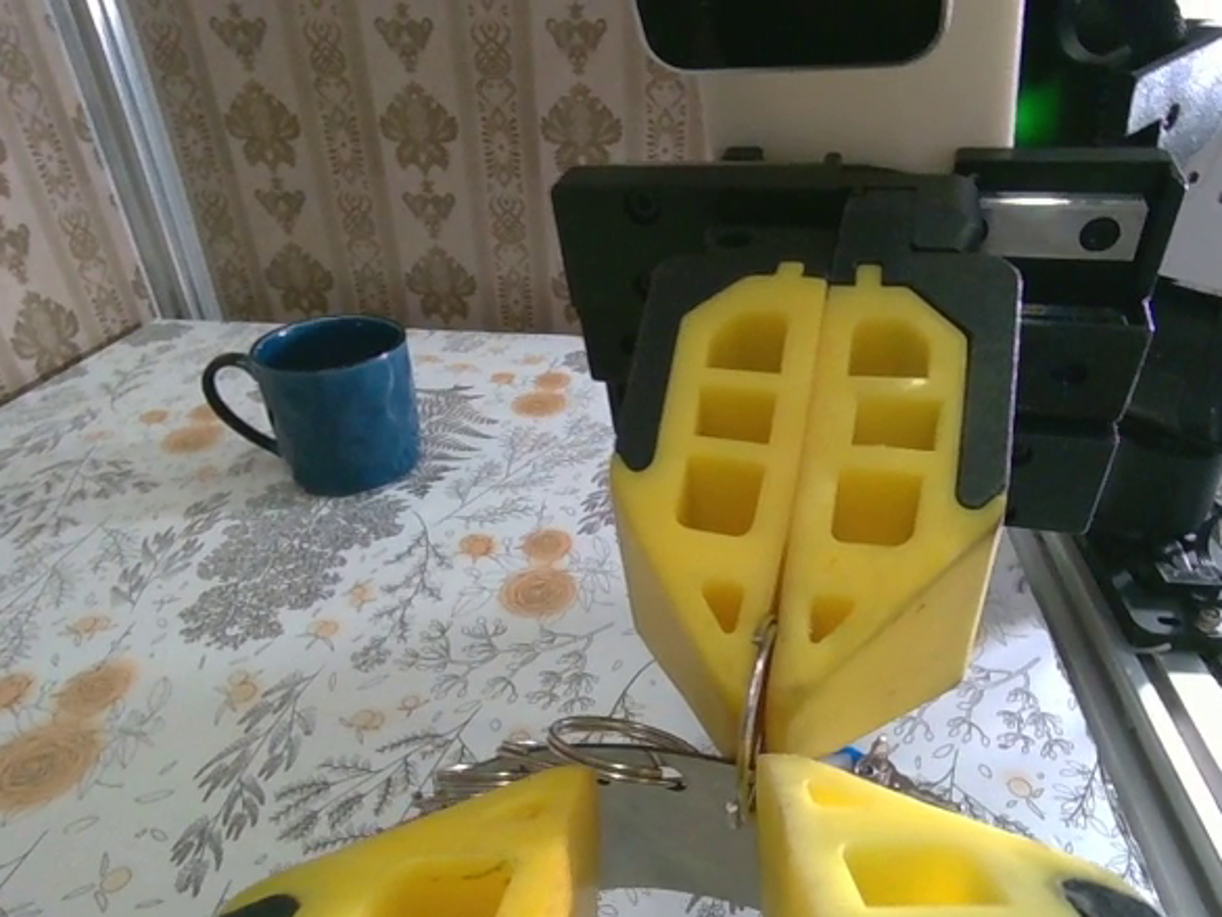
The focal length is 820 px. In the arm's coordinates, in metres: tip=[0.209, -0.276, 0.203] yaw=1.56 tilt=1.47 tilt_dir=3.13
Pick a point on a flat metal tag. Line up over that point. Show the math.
Flat metal tag: pixel (665, 838)
Spot straight below the gripper: (681, 912)
Error right in the picture ≈ -0.002 m
Error up in the picture ≈ 0.005 m
Picture right, in the arm's axes = (cos(yaw), sin(yaw)) = (cos(1.56), sin(1.56)) = (0.011, 1.000)
Picture up, in the arm's axes = (-sin(yaw), cos(yaw)) = (-1.000, 0.011)
Move = error right × picture right + error up × picture up = -0.002 × (0.011, 1.000) + 0.005 × (-1.000, 0.011) = (-0.005, -0.002) m
Goal = tip + move = (0.209, -0.276) + (-0.005, -0.002) = (0.204, -0.278) m
Distance to move = √((-0.005)² + (-0.002)²) = 0.005 m
Lined up to begin with (within 0.02 m)? 0.005 < 0.02, so yes
